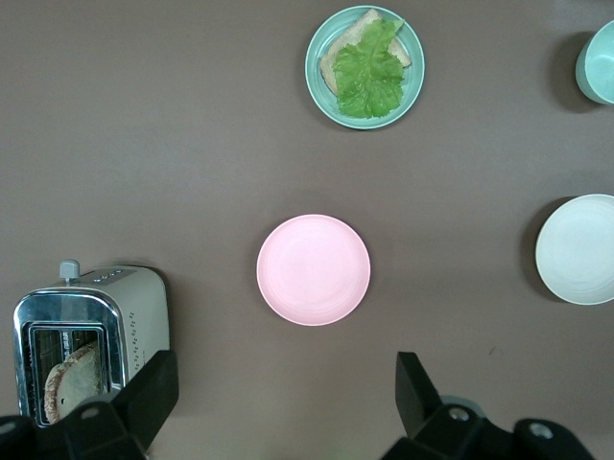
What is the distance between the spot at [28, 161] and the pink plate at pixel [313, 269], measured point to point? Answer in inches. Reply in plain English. About 21.2 inches apart.
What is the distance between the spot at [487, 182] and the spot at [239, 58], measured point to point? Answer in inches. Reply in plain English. About 19.0 inches apart.
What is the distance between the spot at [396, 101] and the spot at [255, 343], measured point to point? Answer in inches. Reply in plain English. About 19.5 inches apart.
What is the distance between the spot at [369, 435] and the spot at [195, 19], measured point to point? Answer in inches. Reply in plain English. About 32.1 inches apart.
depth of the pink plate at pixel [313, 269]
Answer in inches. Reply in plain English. Its depth is about 26.3 inches.
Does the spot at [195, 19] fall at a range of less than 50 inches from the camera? yes
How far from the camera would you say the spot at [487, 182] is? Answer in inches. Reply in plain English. I'd estimate 25.7 inches.
